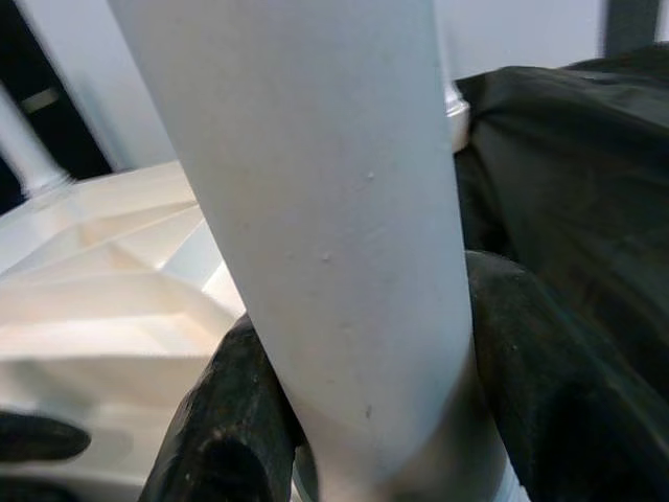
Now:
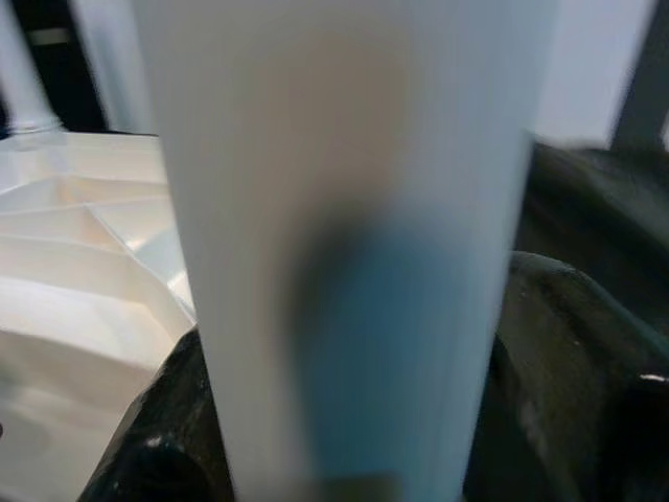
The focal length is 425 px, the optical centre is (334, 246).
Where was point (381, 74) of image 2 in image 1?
out of view
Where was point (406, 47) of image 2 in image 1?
out of view
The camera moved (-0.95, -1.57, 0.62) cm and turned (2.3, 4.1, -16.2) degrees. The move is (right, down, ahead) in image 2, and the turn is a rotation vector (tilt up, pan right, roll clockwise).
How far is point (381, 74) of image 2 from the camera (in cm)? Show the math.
In image 1: out of view, so can't triangulate
Estimated depth ≈ 5.3 cm
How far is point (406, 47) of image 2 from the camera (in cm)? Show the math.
In image 1: out of view, so can't triangulate
Estimated depth ≈ 5.3 cm
